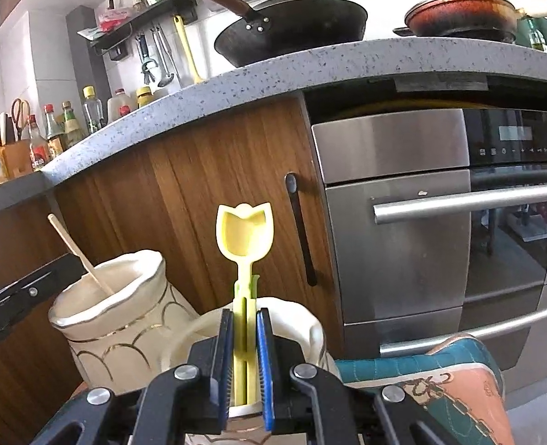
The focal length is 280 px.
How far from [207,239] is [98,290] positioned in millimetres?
230

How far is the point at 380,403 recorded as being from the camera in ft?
0.20

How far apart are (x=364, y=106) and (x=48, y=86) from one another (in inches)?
39.38

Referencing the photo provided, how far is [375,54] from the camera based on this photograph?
24.7 centimetres

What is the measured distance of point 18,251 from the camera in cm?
32.5

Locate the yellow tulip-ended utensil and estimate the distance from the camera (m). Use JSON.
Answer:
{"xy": [246, 242], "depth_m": 0.151}

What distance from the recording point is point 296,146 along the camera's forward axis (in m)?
0.33

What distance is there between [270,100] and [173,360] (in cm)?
28.0

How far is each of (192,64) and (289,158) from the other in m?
0.68

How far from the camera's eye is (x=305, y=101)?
31.5 cm

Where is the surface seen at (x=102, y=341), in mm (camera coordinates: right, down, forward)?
(-85, 59, 113)

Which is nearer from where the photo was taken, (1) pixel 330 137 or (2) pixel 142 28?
(1) pixel 330 137

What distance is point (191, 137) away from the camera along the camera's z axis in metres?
0.34

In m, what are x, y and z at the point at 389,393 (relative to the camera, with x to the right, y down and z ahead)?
(0.034, 0.046, 0.064)

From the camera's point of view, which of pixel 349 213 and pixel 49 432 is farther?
pixel 349 213

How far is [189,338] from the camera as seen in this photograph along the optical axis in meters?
0.14

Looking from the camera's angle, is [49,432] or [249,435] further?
[249,435]

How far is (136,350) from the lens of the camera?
4.70 inches

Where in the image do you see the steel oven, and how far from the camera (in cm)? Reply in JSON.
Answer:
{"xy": [452, 224], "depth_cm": 31.8}
